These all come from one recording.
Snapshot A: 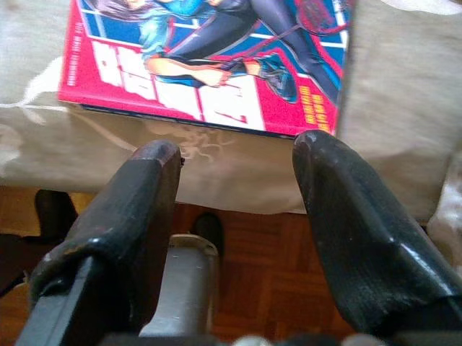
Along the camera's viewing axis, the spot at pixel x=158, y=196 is 3 inches out.
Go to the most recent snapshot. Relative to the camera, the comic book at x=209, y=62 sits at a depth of 9 inches.
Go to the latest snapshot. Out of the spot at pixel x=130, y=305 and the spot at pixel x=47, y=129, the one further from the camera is the spot at pixel x=47, y=129.
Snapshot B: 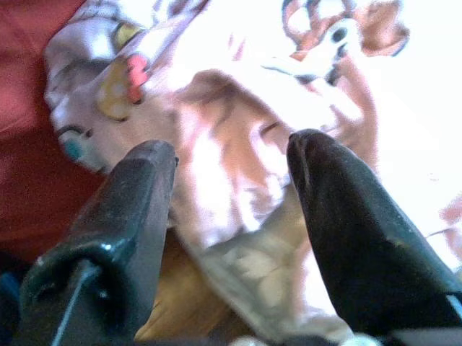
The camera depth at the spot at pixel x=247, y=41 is 13 inches.
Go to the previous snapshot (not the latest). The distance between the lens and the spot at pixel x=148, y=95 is 9 inches.
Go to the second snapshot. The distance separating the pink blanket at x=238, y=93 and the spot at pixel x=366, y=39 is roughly 10 inches.
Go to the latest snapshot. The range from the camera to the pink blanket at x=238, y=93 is 11 inches.
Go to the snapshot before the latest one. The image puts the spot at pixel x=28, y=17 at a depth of 9 inches.
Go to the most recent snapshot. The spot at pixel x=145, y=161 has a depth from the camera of 3 inches.
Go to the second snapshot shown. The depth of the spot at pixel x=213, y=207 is 11 inches.
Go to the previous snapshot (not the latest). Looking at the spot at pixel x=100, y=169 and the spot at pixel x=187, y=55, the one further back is the spot at pixel x=100, y=169.
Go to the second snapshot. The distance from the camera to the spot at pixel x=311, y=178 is 3 inches.
